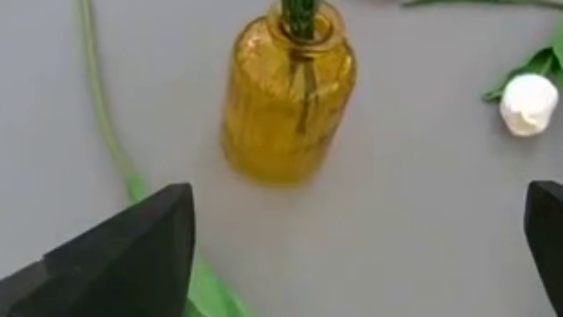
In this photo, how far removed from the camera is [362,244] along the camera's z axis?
1.017ft

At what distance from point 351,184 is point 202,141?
0.286 ft

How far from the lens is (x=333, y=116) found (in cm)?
27.9

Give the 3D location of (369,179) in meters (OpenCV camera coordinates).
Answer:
(0.050, 0.011, 0.332)

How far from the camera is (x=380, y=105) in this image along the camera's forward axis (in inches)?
14.31

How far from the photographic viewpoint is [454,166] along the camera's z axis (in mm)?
347

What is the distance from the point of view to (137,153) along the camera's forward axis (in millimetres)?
319

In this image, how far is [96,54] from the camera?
35.1 centimetres

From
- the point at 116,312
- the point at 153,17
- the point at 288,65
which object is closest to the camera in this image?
the point at 116,312

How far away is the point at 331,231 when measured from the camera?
311 millimetres

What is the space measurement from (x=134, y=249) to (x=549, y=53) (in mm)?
384

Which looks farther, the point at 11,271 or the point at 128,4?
the point at 128,4

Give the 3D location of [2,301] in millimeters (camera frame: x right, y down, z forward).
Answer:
(-31, 16, 67)

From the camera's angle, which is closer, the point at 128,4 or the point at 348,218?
the point at 348,218

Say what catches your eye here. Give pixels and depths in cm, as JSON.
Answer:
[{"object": "amber vase", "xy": [285, 110], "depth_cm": 26.5}]

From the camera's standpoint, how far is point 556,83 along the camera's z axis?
38.6 centimetres

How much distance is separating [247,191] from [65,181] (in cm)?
9.3
